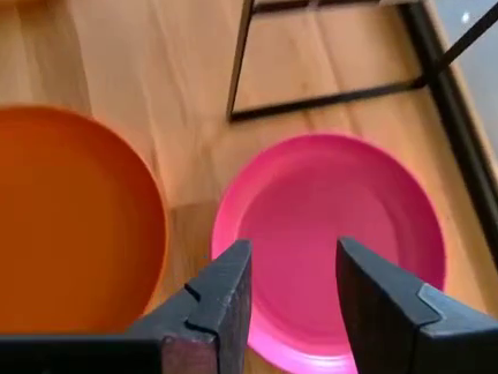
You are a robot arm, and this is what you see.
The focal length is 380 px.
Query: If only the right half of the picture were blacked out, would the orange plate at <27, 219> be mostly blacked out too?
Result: No
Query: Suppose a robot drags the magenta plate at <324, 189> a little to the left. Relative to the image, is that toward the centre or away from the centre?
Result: Toward the centre
